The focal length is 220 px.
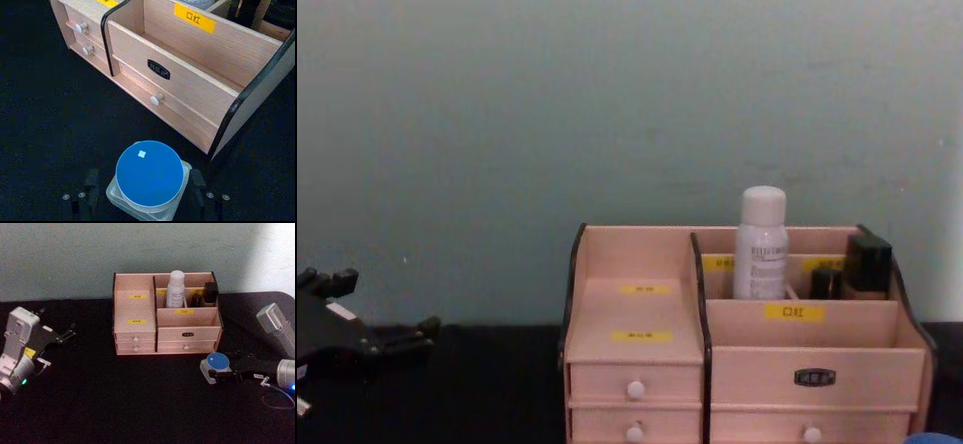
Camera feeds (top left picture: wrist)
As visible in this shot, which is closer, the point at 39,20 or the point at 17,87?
the point at 17,87

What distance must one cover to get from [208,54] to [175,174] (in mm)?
139

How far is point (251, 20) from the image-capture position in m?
0.215

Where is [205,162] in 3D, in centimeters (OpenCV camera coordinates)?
(6.0, 5.5, 23.7)

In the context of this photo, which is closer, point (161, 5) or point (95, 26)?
point (161, 5)

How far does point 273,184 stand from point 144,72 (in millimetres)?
171

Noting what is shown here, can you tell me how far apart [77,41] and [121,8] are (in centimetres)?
13.2

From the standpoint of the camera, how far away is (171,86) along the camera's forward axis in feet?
0.744

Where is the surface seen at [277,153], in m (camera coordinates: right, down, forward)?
(0.135, 0.045, 0.239)

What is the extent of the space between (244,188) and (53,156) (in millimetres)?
202

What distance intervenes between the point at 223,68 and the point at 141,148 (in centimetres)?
12.9

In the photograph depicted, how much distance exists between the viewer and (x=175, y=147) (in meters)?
0.248

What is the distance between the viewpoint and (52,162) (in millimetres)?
241

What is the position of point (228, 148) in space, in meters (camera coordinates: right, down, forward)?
(0.087, 0.041, 0.244)

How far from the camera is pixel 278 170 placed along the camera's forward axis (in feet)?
0.754

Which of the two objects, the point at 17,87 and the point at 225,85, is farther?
the point at 17,87

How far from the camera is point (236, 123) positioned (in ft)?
0.682

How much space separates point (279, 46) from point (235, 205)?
0.145m

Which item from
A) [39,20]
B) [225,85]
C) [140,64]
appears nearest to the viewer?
[225,85]

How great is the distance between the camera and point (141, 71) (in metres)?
0.250

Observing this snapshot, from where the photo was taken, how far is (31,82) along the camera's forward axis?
313 millimetres

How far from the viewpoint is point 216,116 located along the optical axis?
0.204m

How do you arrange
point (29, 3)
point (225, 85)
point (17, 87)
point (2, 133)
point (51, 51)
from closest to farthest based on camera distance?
point (225, 85)
point (2, 133)
point (17, 87)
point (51, 51)
point (29, 3)
